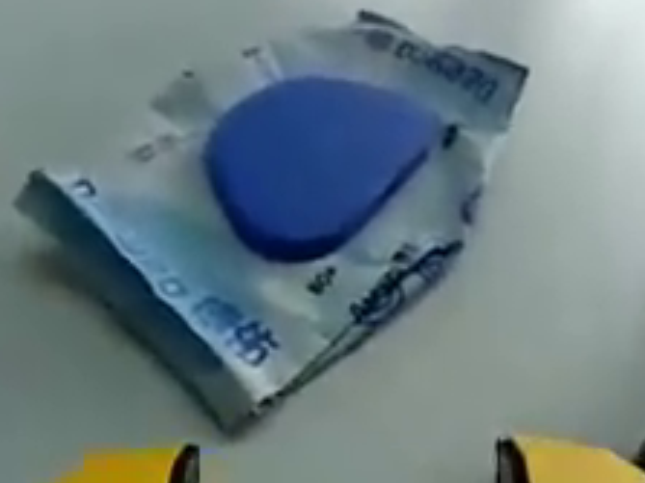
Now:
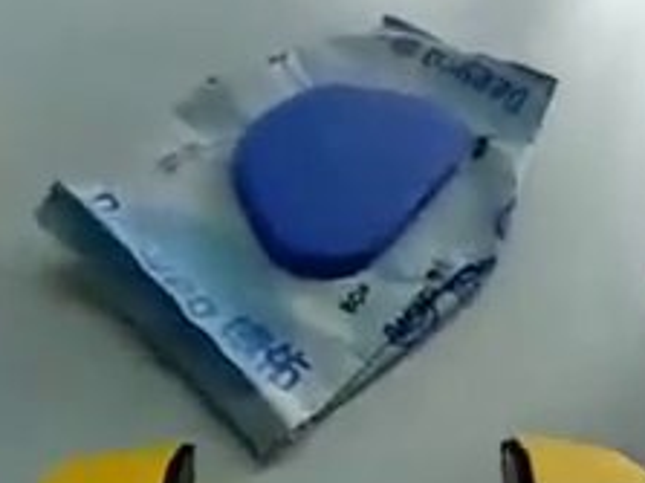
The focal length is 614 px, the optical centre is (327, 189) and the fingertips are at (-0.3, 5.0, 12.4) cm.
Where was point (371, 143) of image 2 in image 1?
[341, 132]
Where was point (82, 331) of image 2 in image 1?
[62, 316]
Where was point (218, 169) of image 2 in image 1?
[192, 159]
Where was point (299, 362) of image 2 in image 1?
[267, 341]
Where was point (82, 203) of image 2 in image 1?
[61, 190]
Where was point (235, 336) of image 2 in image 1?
[205, 315]
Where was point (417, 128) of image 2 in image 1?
[387, 119]
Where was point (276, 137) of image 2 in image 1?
[247, 127]
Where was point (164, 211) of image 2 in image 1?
[138, 198]
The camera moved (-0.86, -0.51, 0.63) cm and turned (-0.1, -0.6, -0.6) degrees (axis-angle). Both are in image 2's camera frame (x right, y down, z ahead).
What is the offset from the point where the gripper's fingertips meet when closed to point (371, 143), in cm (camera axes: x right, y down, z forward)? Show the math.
In image 1: (341, 132)
Lens distortion: small
Corrected for the turn = (341, 132) rotated by (0.1, 0.6, 0.6) degrees = (348, 131)
Parallax in x = 348 − 371 = -23 px
Pixels from centre = 348 − 327 = 21 px
Depth = (focal length × move right − pixels from centre × move ahead) ÷ parallax = (614 × (-0.86) − 21 × 0.63) ÷ (-23) = (-528.04 − 13.23) ÷ (-23) = -541.27 ÷ (-23) = 23.5 cm
Right of the camera = (x − centre x) × depth ÷ focal length = (371 − 327) × 23.5 ÷ 614 = 1.7 cm
Down from the camera = (y − centre y) × depth ÷ focal length = (143 − 189) × 23.5 ÷ 614 = -1.8 cm
From the fingertips = (right, down, depth) − fingertips = (1.7, -1.8, 23.5) − (-0.3, 5.0, 12.4) = (2.0, -6.8, 11.1) cm
Between the fingers? no
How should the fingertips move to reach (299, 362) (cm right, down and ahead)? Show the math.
In image 1: (267, 341)
Lens distortion: small
Corrected for the turn = (267, 341) rotated by (0.1, 0.6, 0.6) degrees = (272, 339)
Parallax in x = 272 − 299 = -27 px
Pixels from centre = 272 − 327 = -55 px
Depth = (focal length × move right − pixels from centre × move ahead) ÷ parallax = (614 × (-0.86) − (-55) × 0.63) ÷ (-27) = (-528.04 − (-34.65)) ÷ (-27) = -493.39 ÷ (-27) = 18.3 cm
Right of the camera ≈ -0.9 cm
Down from the camera ≈ 5.3 cm
From the fingertips = (right, down, depth) − fingertips = (-0.9, 5.3, 18.3) − (-0.3, 5.0, 12.4) = (-0.6, 0.3, 5.9) cm
Between the fingers? no
